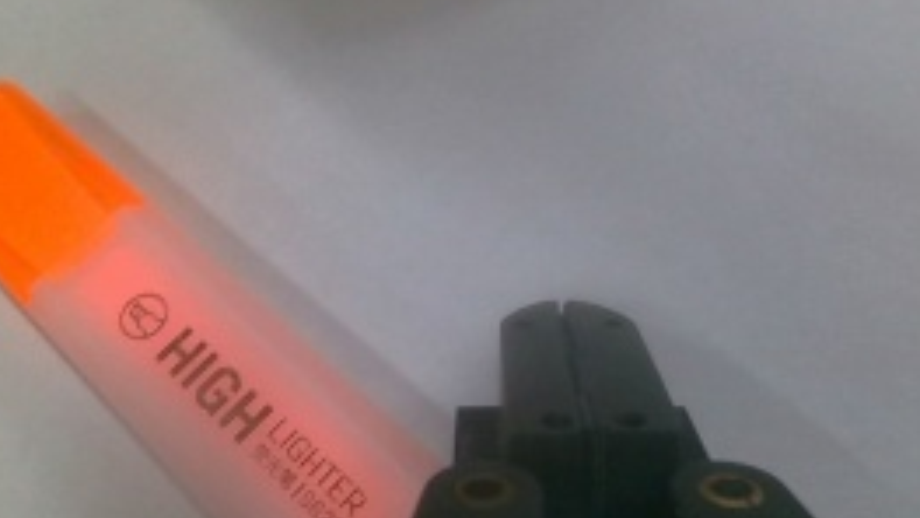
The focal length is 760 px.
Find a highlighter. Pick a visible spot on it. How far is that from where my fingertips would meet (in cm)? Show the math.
Where the fingertips would meet: at (551, 365), depth ≈ 11.2 cm
Highlighter: at (299, 470), depth ≈ 9.6 cm
Ahead = object depth − fingertip depth = 9.6 − 11.2 = -1.6 cm
Right of the fingertips ≈ -3.3 cm
Down from the fingertips ≈ 1.2 cm
Straight-line distance = √(ahead² + right² + down²) = √((-1.6)² + (-3.3)² + 1.2²) = 3.9 cm
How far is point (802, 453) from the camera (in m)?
0.107
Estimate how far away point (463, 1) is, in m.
0.143
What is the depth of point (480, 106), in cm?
13.4
